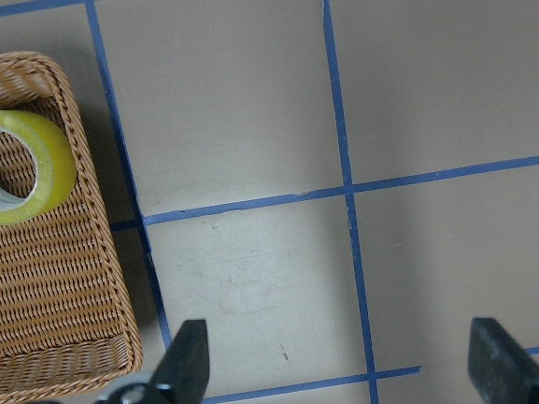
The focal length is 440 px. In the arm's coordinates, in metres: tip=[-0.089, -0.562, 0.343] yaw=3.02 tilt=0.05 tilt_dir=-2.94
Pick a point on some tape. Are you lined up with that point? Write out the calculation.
Tape: at (40, 136)
Where the gripper would land: (309, 200)
Offset right in the image ≈ -0.256 m
Offset up in the image ≈ 0.075 m
Image right, in the arm's axes = (cos(yaw), sin(yaw)) = (cos(3.02), sin(3.02)) = (-0.993, 0.121)
Image up, in the arm's axes = (-sin(yaw), cos(yaw)) = (-0.121, -0.993)
Move = offset right * image right + offset up * image up = -0.256 * (-0.993, 0.121) + 0.075 * (-0.121, -0.993) = (0.245, -0.105) m
Goal = tip + move = (-0.089, -0.562) + (0.245, -0.105) = (0.156, -0.667) m
Length of the move = sqrt(0.245^2 + (-0.105)^2) = 0.267 m
Lined up (within 0.02 m)? 0.267 >= 0.02, so no
